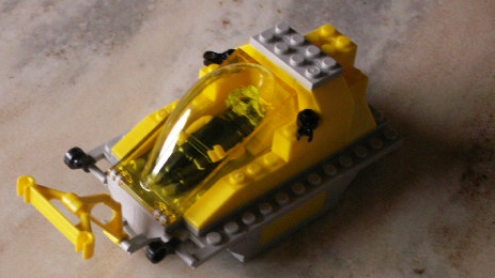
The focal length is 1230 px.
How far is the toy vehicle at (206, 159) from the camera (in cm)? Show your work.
Endpoints: (68, 239), (356, 45)
True span ~ 12.6 cm
Span in the image = sqrt((356 - 68)**2 + (239 - 45)**2) = 347 px
Distance = focal length * true span / span in the image = 1230 * 12.6 / 347 = 44.7 cm
